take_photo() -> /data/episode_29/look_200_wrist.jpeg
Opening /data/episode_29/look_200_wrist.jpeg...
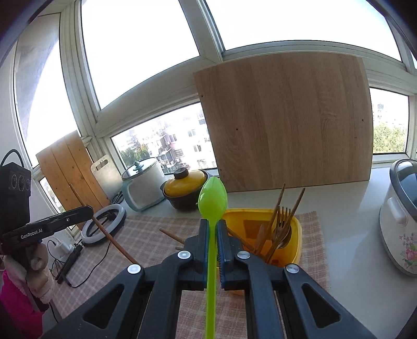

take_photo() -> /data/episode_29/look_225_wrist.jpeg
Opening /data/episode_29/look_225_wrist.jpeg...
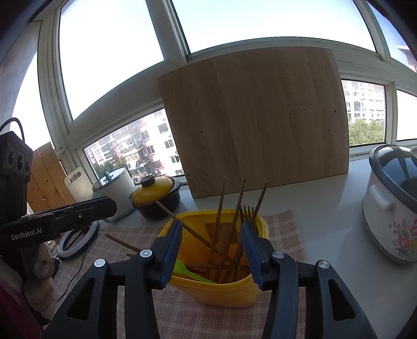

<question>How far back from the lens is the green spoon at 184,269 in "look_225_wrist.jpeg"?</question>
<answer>~183 mm.</answer>
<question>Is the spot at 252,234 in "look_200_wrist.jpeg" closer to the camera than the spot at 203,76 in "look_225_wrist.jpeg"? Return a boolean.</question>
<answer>True</answer>
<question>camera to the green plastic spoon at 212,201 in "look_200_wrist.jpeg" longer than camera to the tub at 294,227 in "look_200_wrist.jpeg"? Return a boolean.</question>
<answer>False</answer>
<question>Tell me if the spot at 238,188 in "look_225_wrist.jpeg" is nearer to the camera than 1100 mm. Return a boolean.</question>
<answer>True</answer>
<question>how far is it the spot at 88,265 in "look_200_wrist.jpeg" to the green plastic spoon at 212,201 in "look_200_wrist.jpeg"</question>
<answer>~582 mm.</answer>
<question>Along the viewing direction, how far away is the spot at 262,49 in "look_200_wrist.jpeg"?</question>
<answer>~358 mm.</answer>
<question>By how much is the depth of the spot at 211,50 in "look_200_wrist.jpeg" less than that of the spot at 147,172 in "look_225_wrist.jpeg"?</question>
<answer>323 mm.</answer>
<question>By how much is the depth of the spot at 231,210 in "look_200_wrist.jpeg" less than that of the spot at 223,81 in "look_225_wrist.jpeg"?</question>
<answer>106 mm.</answer>
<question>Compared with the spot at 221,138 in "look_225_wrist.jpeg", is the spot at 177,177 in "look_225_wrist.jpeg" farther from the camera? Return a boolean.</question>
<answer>True</answer>
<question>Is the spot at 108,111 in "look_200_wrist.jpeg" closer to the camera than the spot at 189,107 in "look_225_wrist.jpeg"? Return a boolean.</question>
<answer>False</answer>
